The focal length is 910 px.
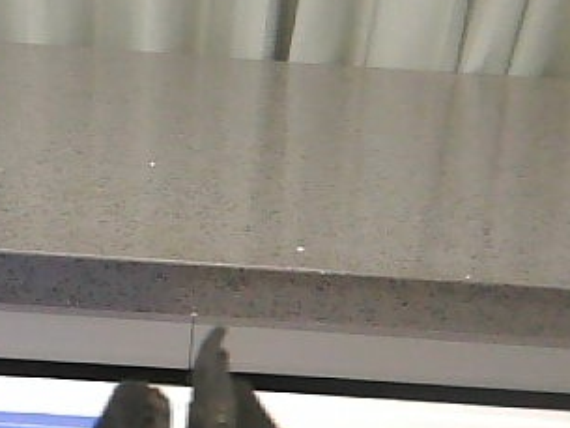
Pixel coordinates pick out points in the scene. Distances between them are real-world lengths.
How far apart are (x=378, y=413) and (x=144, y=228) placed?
20.5 centimetres

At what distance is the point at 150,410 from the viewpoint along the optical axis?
105 mm

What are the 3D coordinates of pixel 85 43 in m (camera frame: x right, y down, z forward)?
(-0.259, -0.221, 1.173)

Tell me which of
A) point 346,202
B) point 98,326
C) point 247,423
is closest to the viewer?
point 247,423

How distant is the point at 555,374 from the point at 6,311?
374mm

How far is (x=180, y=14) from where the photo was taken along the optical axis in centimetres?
115.7

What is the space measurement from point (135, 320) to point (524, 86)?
735 millimetres

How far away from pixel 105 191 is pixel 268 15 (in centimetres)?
51.6

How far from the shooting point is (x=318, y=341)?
626 mm

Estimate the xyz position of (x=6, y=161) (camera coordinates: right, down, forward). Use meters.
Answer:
(-0.231, -0.044, 0.743)

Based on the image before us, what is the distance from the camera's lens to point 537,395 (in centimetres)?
65.5

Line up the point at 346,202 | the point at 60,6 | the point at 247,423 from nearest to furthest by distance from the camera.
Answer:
the point at 247,423, the point at 346,202, the point at 60,6

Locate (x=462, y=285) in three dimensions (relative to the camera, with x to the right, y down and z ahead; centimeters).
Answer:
(11.5, 4.6, 61.4)

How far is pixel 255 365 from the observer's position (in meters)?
0.631

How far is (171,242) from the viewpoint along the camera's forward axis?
0.625 m

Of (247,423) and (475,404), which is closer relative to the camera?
(247,423)

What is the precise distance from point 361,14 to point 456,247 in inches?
22.84

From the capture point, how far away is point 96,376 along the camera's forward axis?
24.61 inches

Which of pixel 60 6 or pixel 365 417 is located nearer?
pixel 365 417

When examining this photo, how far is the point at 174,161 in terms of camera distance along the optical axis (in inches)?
30.96

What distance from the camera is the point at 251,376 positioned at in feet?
2.087

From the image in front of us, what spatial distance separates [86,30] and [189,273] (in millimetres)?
661

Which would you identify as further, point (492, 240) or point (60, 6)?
point (60, 6)
